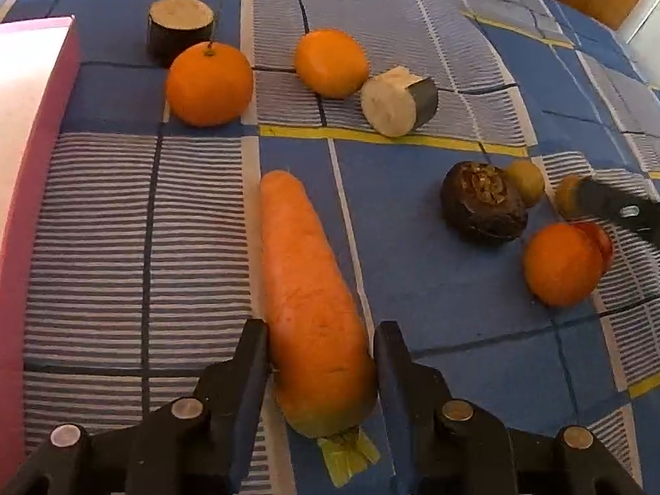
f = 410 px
Input: Quick one: depth of the carrot (inches)?
Output: 3.9 in
Input: Ignore everything else; how wide is the carrot (inches)?
Output: 1.0 in
